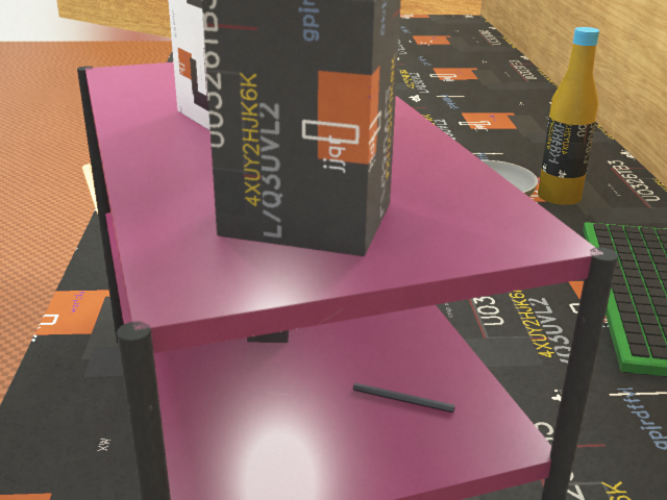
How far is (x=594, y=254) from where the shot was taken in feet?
1.218

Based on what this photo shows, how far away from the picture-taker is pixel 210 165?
46.3 cm

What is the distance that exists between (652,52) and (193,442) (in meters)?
0.997

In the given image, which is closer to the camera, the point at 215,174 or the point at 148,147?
the point at 215,174

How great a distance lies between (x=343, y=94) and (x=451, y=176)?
0.140 meters

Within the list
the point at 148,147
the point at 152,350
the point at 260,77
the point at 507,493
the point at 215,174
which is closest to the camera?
the point at 152,350

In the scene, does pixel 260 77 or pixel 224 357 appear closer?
pixel 260 77

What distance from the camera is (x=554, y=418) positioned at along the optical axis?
0.680 m

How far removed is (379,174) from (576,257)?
10.1 centimetres

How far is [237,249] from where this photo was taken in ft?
1.216

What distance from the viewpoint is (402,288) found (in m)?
0.343

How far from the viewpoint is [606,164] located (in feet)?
3.950

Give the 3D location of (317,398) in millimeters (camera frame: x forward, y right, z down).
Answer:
(477, -10, 91)

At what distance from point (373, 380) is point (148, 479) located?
188 millimetres

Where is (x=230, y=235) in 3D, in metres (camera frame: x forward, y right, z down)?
(0.379, -0.050, -0.007)

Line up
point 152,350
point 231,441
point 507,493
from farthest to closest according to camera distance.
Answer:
point 507,493 → point 231,441 → point 152,350

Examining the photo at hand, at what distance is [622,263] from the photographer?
0.892 metres

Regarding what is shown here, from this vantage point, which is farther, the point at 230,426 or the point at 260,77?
the point at 230,426

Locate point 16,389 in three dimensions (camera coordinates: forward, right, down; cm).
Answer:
(70.5, -28.7, 12.6)

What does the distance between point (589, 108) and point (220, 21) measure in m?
0.780

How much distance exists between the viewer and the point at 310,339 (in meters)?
0.532

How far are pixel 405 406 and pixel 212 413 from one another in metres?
0.117

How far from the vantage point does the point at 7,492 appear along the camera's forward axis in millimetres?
596
